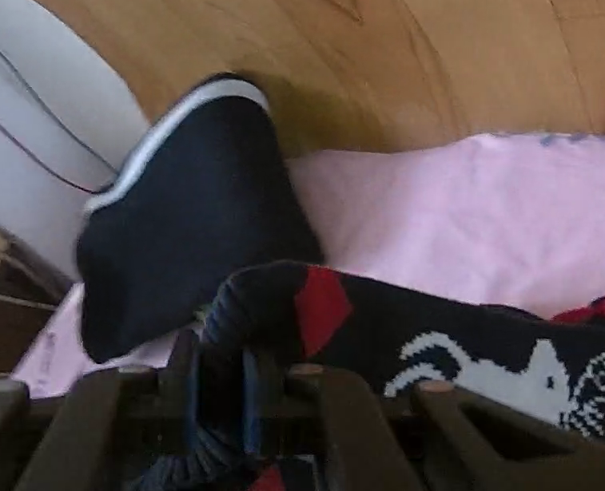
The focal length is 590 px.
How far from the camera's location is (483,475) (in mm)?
66

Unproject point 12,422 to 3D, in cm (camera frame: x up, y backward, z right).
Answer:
(-2.6, -7.5, -4.1)

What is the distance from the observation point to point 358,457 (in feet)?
0.24

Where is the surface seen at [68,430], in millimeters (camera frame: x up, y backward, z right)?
(-25, -73, -31)

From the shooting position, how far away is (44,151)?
660 millimetres

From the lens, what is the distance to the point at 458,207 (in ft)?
1.11

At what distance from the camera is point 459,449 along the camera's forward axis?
7.3cm

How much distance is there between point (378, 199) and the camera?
380 millimetres

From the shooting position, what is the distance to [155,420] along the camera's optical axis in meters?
0.09

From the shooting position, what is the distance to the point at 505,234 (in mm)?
310

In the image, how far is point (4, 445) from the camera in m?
0.07
